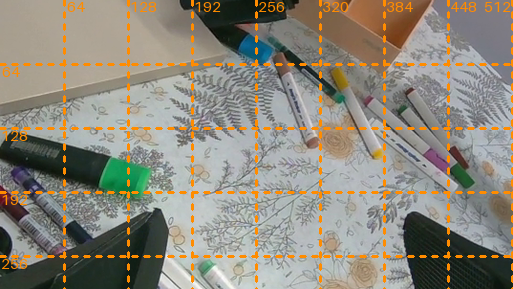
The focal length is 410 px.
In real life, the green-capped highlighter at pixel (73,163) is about eleven centimetres long.
